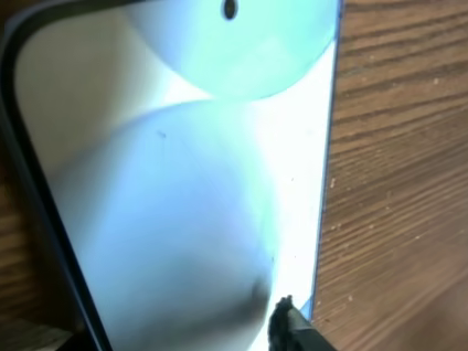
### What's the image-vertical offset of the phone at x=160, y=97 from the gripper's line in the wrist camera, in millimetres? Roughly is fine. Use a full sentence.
For the arm to point straight at the phone, its up/down shift in the gripper's own frame is 59 mm up.

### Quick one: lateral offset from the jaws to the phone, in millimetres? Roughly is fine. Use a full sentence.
Measured sideways from the fingers, the position of the phone is 3 mm to the left.

